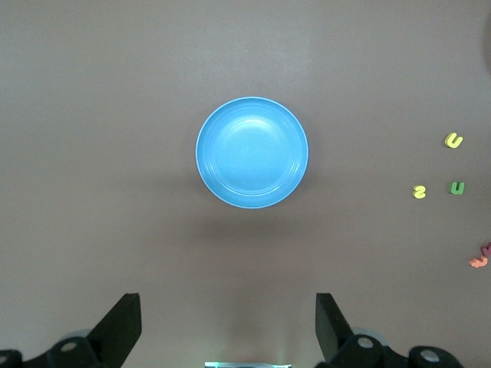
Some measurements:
**In your own frame, how far and which ways do you need to move to touch the blue plate at (251, 145)? Roughly is fine.**
0.02 m to the right, 0.10 m up, 0.38 m forward

